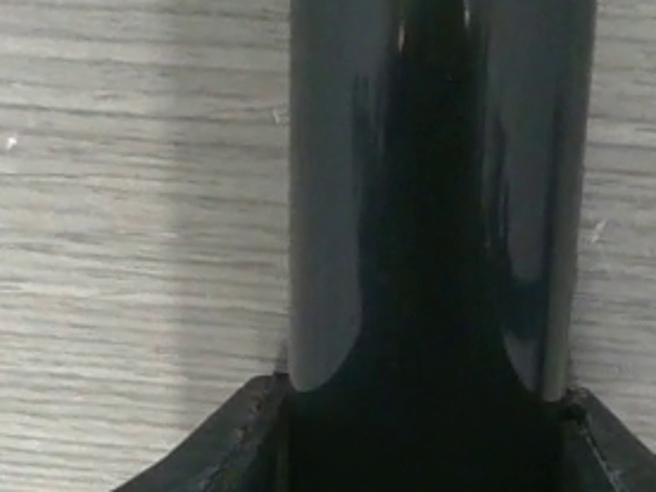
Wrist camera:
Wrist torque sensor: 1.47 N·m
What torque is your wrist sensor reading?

My wrist torque sensor is reading 1.47 N·m.

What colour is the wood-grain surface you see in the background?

Light grey.

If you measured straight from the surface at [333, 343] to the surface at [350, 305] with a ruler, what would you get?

0.006 m

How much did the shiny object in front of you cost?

Can't tell from the photo.

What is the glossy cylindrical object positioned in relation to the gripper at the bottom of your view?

The glossy cylindrical object is right next to the gripper, extending up from it.

